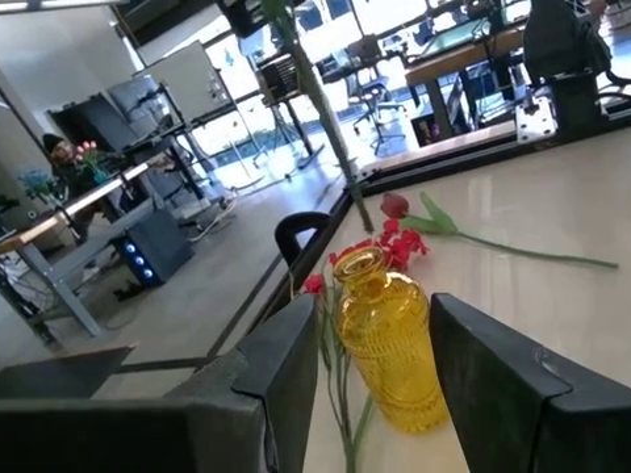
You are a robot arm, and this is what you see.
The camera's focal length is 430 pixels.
Question: Is the yellow vase @ <389, 334> less than 0.2 meters out from the lens? Format: JSON
Answer: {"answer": false}

Question: Tell me: the spot at pixel <546, 293> or the spot at pixel <53, 201>, which is nearer the camera? Format: JSON
Answer: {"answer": "spot at pixel <546, 293>"}

Question: How far back from the spot at pixel <267, 267> is the spot at pixel <101, 33> along the optical axis? I need it in meters. Format: JSON
Answer: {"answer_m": 1.54}

